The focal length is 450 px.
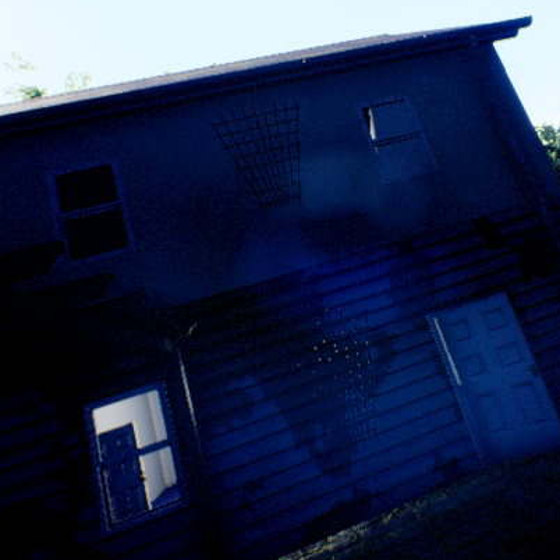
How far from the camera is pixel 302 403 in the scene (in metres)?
6.52

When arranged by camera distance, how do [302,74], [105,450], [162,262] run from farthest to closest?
[105,450]
[302,74]
[162,262]

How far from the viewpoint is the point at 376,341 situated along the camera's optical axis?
6657 mm

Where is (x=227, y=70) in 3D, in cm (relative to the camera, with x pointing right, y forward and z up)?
(-109, 915, 440)

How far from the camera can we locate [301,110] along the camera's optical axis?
7.44 m

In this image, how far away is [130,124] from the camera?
740cm

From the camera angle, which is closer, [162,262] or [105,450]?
[162,262]

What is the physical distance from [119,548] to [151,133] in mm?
5759

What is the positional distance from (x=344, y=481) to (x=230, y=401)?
1.88m

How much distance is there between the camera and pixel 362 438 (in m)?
6.38

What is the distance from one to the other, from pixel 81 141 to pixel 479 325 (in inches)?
267

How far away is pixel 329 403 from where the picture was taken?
21.3 ft

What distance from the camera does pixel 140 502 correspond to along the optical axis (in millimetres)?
10510

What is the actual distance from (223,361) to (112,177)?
10340 mm

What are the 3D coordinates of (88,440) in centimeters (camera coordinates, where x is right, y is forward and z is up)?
(-242, 649, -203)

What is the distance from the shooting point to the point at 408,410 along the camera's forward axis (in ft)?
21.2

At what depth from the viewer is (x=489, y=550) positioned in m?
4.23

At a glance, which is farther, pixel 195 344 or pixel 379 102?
pixel 379 102

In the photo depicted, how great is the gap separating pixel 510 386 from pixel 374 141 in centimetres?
440

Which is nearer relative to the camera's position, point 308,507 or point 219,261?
point 308,507

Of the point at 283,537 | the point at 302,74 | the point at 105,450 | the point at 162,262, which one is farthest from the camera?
the point at 105,450

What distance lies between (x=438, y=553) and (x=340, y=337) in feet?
9.47

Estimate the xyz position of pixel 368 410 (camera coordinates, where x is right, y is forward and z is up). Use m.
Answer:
(1.28, 6.48, -1.83)
